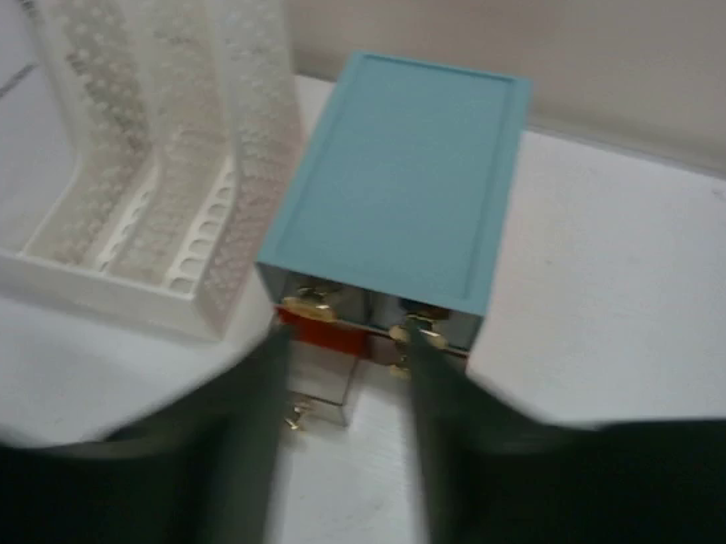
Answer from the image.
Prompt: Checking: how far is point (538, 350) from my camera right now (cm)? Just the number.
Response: 47.5

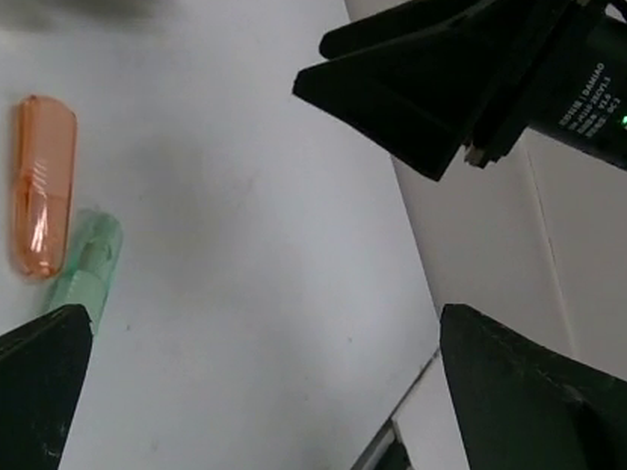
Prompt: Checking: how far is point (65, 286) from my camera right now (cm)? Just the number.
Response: 25.8

